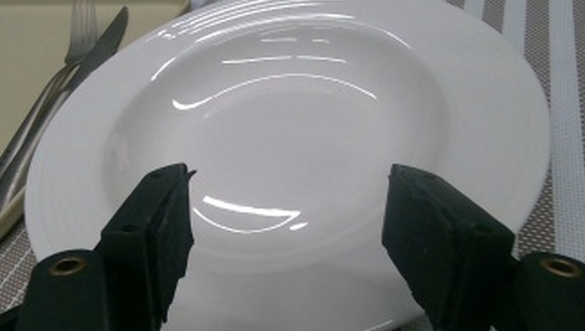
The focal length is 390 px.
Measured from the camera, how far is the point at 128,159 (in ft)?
0.599

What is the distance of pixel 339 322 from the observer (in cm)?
10.9

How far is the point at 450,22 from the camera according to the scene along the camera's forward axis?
19.2cm

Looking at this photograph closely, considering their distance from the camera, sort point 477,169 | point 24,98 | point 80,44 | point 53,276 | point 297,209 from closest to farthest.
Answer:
point 53,276, point 477,169, point 297,209, point 24,98, point 80,44

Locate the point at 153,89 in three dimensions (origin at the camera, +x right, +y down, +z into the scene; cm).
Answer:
(-7.6, -4.2, 20.9)

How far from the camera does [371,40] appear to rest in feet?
0.680

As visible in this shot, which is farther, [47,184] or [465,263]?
[47,184]

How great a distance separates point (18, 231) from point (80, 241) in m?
0.077

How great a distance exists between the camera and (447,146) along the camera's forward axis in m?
0.153

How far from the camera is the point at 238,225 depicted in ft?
0.542

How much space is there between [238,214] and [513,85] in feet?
0.393

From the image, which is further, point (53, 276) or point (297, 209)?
point (297, 209)

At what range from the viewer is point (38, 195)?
152 mm

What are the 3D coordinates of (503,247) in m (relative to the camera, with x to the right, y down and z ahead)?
(0.037, 0.014, 0.071)

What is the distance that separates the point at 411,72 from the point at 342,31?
0.162 ft

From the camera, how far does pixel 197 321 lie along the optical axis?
0.114m

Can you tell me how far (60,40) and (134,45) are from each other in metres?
0.147

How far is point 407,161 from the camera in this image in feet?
0.553

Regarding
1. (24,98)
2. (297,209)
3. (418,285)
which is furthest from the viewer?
(24,98)

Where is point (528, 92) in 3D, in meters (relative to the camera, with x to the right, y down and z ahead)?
(0.086, -0.027, 0.153)

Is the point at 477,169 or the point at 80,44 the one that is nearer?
the point at 477,169

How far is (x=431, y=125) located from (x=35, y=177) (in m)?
0.170
